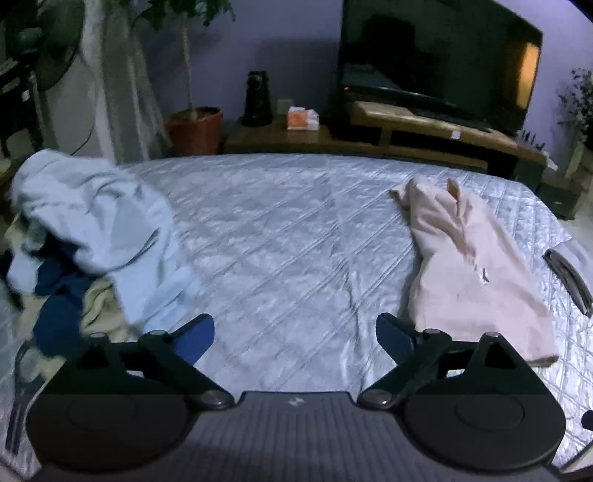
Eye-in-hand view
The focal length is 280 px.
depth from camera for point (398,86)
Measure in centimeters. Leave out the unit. 96.1
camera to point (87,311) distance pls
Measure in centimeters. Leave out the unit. 23.3
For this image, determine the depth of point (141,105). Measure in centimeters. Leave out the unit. 90.3
